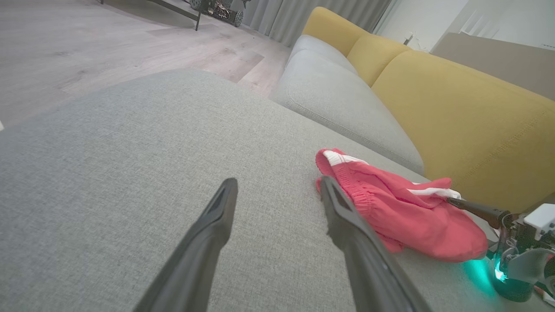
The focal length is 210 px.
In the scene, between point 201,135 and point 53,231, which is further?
point 201,135

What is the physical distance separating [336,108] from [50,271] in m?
0.68

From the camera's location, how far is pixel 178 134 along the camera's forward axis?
25.0cm

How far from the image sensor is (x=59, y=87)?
0.72 m

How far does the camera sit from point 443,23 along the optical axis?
5.098 ft

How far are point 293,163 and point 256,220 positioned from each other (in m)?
0.11

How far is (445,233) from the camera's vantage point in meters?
0.25

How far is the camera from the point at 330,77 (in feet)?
3.03

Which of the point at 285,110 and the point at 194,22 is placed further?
the point at 194,22

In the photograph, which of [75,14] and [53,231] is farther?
[75,14]

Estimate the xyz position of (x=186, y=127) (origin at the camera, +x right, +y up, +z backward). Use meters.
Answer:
(-0.114, 0.048, -0.264)

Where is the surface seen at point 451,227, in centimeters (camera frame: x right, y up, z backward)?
(21.9, -7.8, -26.1)

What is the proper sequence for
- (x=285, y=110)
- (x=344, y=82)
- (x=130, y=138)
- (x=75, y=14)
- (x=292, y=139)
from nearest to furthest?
(x=130, y=138) < (x=292, y=139) < (x=285, y=110) < (x=344, y=82) < (x=75, y=14)

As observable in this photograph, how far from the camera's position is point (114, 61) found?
3.215ft

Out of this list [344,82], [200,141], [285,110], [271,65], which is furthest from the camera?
[271,65]

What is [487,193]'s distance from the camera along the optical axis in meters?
0.64

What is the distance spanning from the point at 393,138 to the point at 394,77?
0.81 meters

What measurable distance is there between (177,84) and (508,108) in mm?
874

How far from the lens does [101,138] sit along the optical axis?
20.7cm

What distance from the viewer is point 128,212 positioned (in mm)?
166

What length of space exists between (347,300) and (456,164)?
0.71m

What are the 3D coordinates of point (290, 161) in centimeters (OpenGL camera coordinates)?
(1.7, 0.6, -29.2)

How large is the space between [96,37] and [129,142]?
1.37 m
